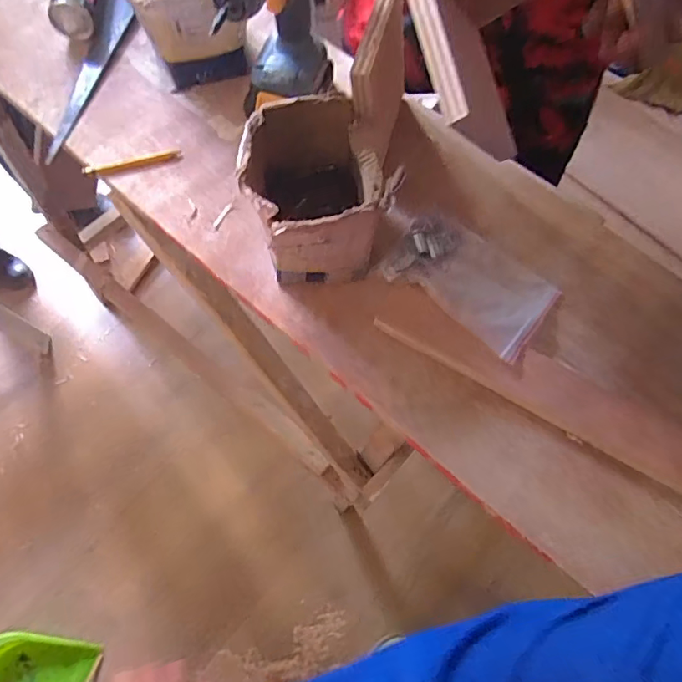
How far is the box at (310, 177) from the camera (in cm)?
48.7
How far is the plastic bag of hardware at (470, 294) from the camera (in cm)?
50.6
